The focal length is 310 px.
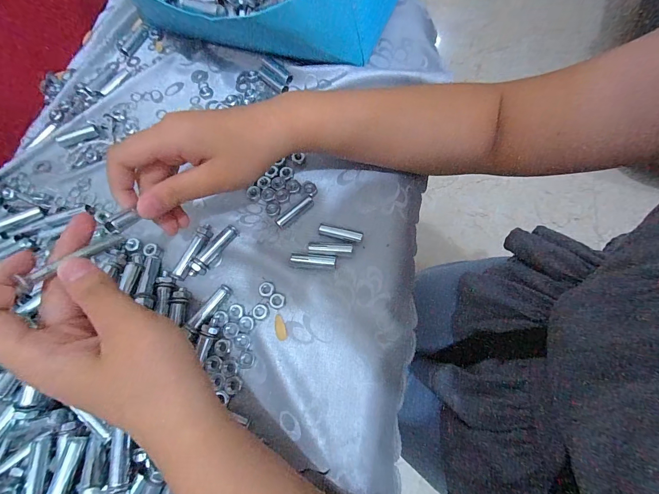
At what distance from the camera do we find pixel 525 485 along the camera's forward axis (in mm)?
322

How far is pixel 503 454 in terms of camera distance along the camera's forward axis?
1.114ft

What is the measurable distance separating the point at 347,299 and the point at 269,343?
0.074 meters

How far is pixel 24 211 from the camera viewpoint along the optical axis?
0.294 m

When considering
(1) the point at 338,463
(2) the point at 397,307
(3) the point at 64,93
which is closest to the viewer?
(1) the point at 338,463

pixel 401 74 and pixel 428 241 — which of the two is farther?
pixel 428 241

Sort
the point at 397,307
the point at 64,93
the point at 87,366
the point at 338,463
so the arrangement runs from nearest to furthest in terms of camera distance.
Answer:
the point at 87,366 → the point at 338,463 → the point at 397,307 → the point at 64,93

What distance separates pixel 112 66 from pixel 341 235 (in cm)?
34.2

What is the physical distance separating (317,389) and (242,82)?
326 mm

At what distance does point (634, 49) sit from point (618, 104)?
36mm

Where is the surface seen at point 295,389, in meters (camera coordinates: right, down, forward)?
(-0.027, 0.112, 0.247)

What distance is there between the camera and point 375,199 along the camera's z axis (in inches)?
11.67

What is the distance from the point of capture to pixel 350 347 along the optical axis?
0.840 feet

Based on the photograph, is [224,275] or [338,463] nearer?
[338,463]

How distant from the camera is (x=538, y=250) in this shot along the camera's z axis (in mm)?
415

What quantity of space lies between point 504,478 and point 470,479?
0.041m

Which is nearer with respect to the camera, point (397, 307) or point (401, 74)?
point (397, 307)

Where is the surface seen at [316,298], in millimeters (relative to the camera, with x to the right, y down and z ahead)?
(-11, 44, 268)

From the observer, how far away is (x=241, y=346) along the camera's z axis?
25.7cm

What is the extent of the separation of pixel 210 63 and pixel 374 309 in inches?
12.98

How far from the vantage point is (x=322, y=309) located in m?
0.266

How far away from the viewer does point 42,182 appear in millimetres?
318

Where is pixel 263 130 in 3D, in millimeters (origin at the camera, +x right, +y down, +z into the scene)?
(-47, -83, 225)
